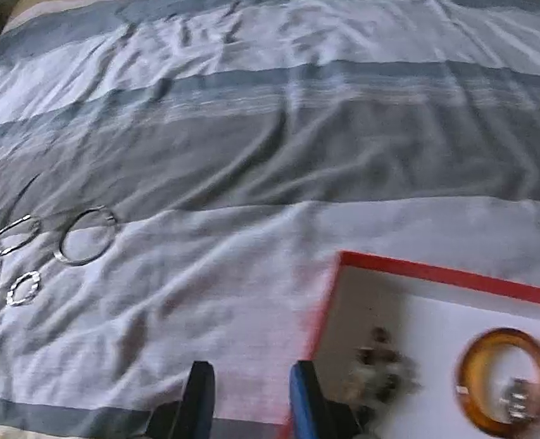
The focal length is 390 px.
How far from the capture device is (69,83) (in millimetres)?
602

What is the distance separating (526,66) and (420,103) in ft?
0.807

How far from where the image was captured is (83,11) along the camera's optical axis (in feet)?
3.129

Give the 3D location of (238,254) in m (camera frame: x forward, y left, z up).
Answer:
(0.310, 0.025, -0.028)

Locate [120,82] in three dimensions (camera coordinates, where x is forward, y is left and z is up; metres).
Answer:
(0.552, 0.229, 0.221)

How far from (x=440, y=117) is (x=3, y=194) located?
0.537 meters

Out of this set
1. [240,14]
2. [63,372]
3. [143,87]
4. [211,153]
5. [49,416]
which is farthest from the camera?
[240,14]

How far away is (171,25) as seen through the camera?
0.712 metres

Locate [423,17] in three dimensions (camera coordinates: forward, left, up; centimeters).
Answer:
(59.8, -27.7, 37.2)

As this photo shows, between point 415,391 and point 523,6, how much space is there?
90.9 centimetres

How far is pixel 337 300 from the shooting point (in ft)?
0.857

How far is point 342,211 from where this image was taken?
1.062 feet

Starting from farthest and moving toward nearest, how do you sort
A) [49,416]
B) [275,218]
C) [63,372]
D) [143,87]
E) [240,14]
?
[240,14] → [143,87] → [275,218] → [63,372] → [49,416]

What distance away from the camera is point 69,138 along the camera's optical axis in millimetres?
471

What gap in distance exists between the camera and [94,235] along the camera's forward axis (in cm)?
34.7

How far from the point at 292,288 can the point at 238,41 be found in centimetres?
46.2

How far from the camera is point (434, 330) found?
245mm

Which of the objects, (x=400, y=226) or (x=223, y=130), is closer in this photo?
(x=400, y=226)

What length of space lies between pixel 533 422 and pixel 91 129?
0.558m

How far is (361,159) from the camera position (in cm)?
36.0

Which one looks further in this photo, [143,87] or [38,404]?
[143,87]

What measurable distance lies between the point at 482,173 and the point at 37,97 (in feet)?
2.310

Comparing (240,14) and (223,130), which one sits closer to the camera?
(223,130)
